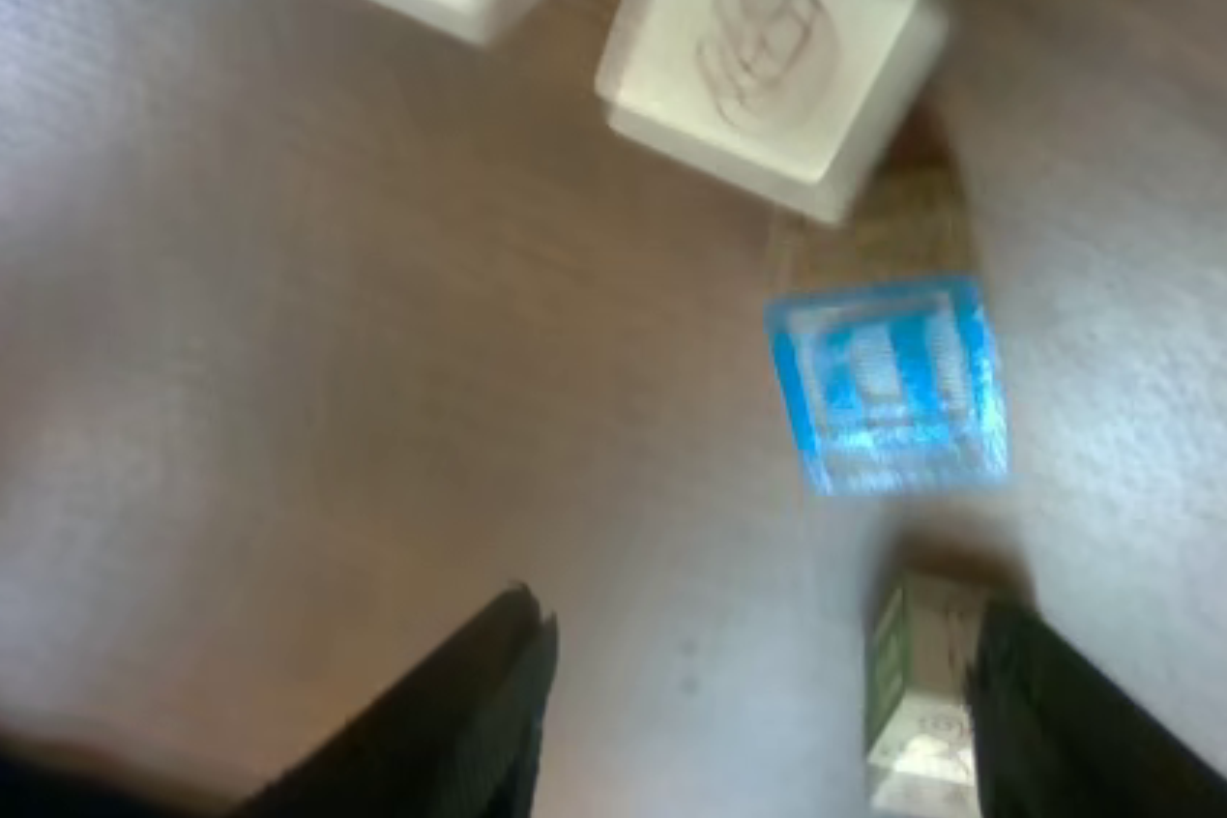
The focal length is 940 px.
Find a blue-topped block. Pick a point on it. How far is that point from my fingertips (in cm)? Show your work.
Where the fingertips would meet: at (752, 641), depth ~ 9.5 cm
Blue-topped block: at (889, 369), depth ~ 12.5 cm
Forward = object depth - fingertip depth = 12.5 - 9.5 = 3.0 cm
Right of the fingertips ~ 1.8 cm
Down from the fingertips ~ -2.5 cm
Distance = sqrt(forward**2 + right**2 + down**2) = sqrt(3.0**2 + 1.8**2 + (-2.5)**2) = 4.3 cm
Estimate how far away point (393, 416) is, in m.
0.183
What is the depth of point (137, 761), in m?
0.274
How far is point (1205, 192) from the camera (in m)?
0.140
